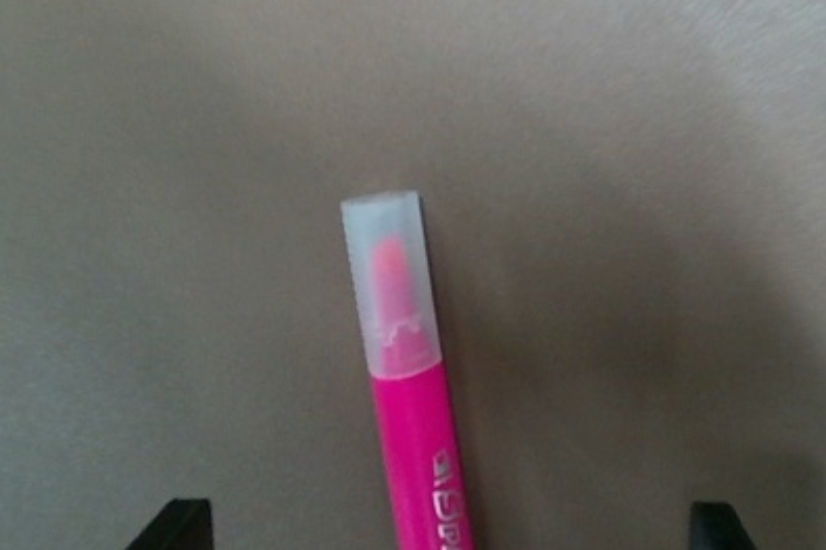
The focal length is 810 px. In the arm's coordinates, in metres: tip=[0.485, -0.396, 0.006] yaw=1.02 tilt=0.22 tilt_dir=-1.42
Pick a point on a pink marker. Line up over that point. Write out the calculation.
Pink marker: pixel (384, 226)
Where the gripper would land: (458, 508)
Gap right in the picture ≈ -0.014 m
Gap up in the picture ≈ 0.059 m
Picture right, in the arm's axes = (cos(yaw), sin(yaw)) = (cos(1.02), sin(1.02)) = (0.523, 0.852)
Picture up, in the arm's axes = (-sin(yaw), cos(yaw)) = (-0.852, 0.523)
Move = gap right · picture right + gap up · picture up = -0.014 · (0.523, 0.852) + 0.059 · (-0.852, 0.523) = (-0.058, 0.019) m
Goal = tip + move = (0.485, -0.396) + (-0.058, 0.019) = (0.427, -0.377) m
Distance to move = √((-0.058)² + 0.019²) = 0.061 m
Lined up already (within 0.02 m)? 0.061 ≥ 0.02, so no
